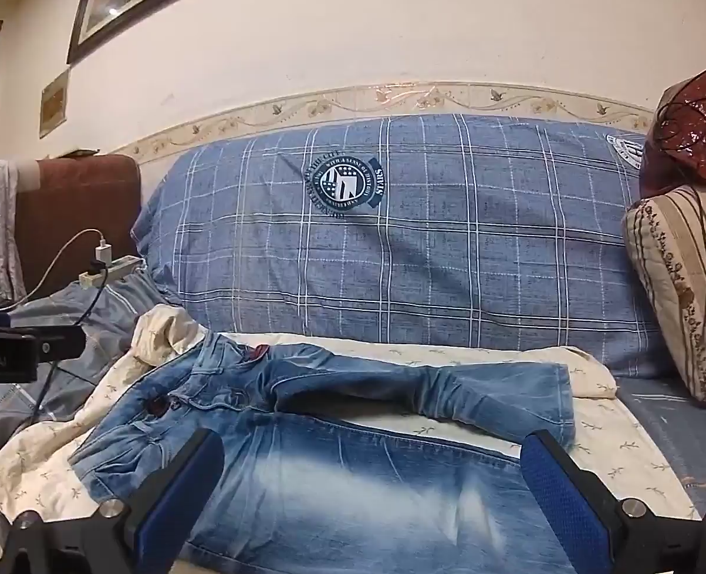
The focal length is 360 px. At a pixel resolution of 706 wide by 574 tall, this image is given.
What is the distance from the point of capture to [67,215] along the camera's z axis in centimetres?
78.6

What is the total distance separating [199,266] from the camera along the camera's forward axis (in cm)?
71.3

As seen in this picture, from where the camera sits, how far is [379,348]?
0.580 meters

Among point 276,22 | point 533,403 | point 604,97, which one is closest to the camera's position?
point 533,403

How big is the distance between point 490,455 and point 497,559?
0.116 metres

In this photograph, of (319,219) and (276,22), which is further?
(276,22)

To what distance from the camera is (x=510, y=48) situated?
718 mm

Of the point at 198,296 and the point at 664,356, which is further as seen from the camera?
the point at 198,296

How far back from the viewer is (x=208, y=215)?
0.725 m

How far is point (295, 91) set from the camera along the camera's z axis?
2.924ft

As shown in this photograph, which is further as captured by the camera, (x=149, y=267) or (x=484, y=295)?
(x=149, y=267)

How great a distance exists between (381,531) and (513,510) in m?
0.112

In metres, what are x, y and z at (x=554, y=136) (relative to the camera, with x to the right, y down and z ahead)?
(0.369, -0.292, 0.558)

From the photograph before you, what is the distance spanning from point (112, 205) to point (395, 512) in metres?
1.176

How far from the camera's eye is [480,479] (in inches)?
10.63

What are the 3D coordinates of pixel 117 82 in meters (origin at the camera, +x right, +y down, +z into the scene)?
(-0.926, -0.828, 1.027)

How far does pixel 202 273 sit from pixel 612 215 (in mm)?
796

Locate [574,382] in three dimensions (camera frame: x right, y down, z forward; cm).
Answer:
(29.2, 11.9, 39.8)

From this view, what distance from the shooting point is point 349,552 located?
0.230 m

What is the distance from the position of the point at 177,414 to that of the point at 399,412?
0.288 m

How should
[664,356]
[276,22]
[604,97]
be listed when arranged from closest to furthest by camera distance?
1. [664,356]
2. [604,97]
3. [276,22]

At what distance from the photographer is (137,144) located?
1.068 m

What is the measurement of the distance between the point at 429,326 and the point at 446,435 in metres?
0.241
